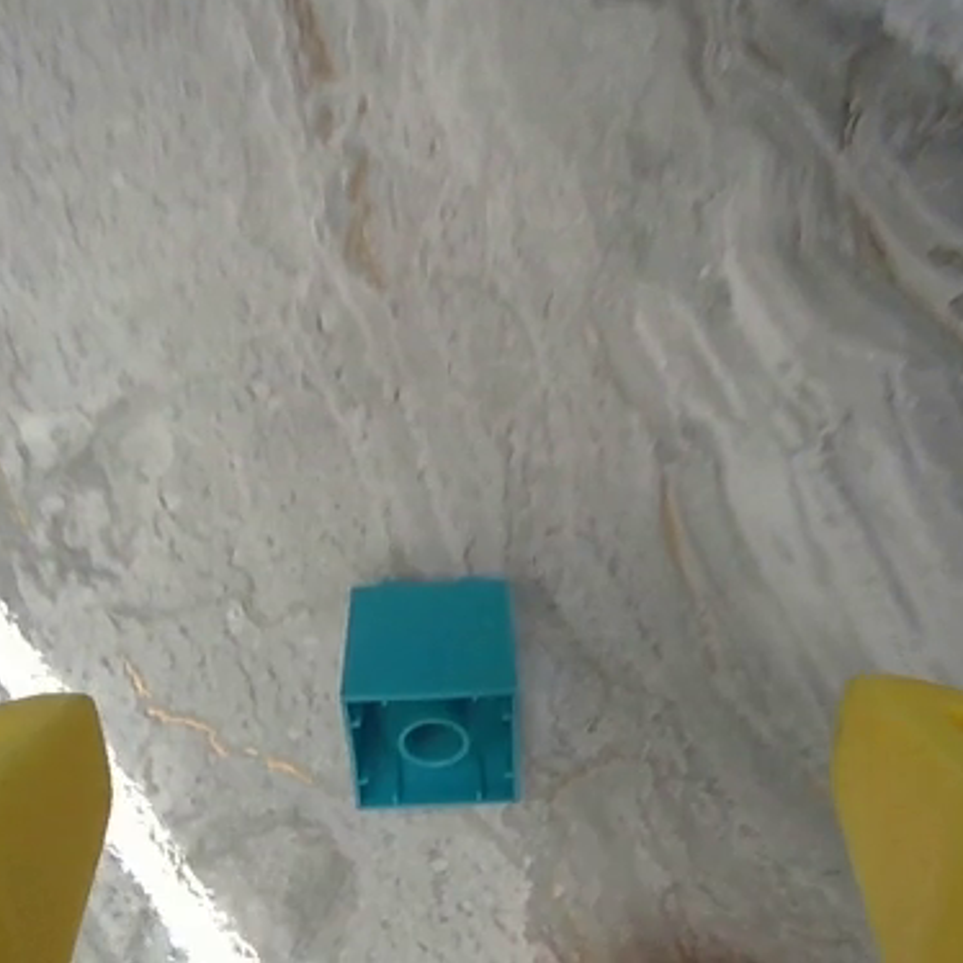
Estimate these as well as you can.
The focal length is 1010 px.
> Tell me how far into the scene the square blue brick sits, measured from the camera. A rough figure will do. Write numbers in words.
one hundred seventy-six millimetres
> The square blue brick: how wide? A rough figure will do. Write numbers in words.
thirty-one millimetres
